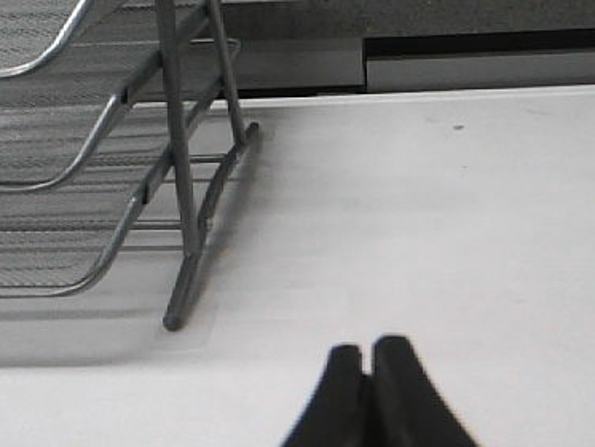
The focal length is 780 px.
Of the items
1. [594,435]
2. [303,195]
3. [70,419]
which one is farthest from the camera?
[303,195]

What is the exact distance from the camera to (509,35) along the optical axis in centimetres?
71.9

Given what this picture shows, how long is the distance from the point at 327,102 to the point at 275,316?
1.082 feet

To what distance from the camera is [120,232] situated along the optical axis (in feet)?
1.404

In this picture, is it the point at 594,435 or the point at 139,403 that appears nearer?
the point at 594,435

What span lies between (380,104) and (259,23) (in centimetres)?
13.5

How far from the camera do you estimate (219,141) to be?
0.646 meters

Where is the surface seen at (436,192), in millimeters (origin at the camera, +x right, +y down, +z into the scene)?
(102, -23, 572)

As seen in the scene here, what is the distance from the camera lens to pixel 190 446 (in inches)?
14.90

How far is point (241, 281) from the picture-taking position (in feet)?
1.621

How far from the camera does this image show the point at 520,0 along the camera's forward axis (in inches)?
26.89

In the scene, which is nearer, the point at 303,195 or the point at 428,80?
the point at 303,195

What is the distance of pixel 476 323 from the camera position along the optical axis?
1.417 feet

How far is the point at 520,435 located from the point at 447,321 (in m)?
0.090

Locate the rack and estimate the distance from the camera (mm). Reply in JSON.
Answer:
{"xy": [16, 61], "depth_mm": 372}

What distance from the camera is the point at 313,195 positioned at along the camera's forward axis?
585 mm

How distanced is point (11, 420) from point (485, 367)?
238 mm

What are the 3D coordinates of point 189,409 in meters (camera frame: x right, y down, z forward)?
(-0.053, 0.091, 0.400)
